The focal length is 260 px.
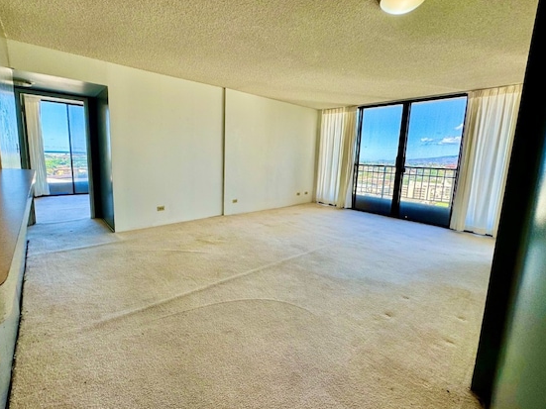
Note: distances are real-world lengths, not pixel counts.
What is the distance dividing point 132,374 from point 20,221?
109cm

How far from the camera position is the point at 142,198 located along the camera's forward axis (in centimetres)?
384

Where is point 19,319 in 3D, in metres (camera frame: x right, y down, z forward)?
(-1.74, 0.78, 1.73)

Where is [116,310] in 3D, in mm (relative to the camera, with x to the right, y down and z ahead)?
(-1175, 789, 1926)

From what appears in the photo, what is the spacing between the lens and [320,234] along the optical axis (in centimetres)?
409

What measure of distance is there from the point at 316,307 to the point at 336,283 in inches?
18.8

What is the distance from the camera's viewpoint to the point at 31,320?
174cm

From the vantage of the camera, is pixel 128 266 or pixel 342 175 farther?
pixel 342 175

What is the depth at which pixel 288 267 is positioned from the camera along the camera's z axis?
282cm

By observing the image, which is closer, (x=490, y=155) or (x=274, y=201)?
(x=490, y=155)

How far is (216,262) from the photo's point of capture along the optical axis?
284 centimetres

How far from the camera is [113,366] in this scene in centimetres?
144

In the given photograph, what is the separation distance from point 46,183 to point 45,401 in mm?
6595

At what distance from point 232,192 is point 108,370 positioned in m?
3.78

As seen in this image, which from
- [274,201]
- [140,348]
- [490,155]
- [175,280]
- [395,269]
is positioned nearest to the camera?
[140,348]

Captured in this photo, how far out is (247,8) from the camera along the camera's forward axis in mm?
2001

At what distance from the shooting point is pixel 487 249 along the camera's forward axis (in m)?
3.72

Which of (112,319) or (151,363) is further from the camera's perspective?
(112,319)

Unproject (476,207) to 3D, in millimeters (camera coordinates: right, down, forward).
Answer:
(3255, 36, 4420)

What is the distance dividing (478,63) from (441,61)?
0.43 meters

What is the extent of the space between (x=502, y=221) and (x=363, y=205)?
490cm

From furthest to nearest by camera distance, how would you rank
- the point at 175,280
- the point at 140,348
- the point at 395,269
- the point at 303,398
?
the point at 395,269 > the point at 175,280 > the point at 140,348 > the point at 303,398

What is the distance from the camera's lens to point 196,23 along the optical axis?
7.31 feet
